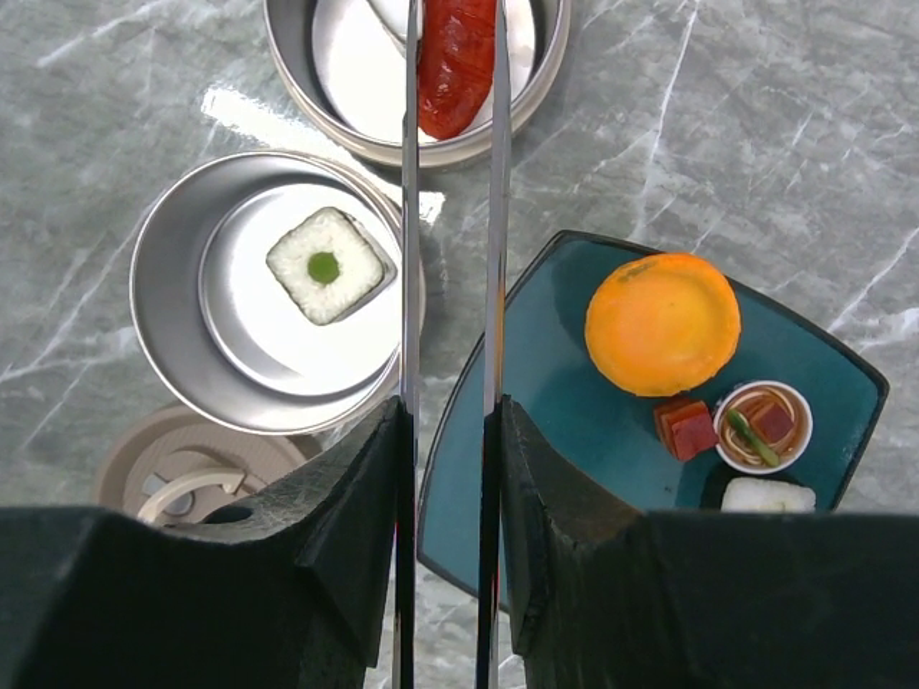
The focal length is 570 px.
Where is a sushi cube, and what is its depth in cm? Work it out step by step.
Location: (323, 261)
Opposite edges: (296, 227), (358, 306)
Size in the image = √((358 − 296)² + (306 − 227)²) = 100 px
Actual size ≈ 4.2 cm
Depth = focal length × actual size ÷ size in the image = 570 × 4.2 ÷ 100 = 23.9 cm
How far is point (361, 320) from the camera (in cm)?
26.4
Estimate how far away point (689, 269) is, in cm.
22.4
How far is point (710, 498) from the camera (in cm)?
26.6
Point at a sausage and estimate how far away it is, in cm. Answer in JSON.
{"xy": [457, 43], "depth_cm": 21.2}
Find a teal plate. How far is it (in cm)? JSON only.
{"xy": [600, 427], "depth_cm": 26.6}
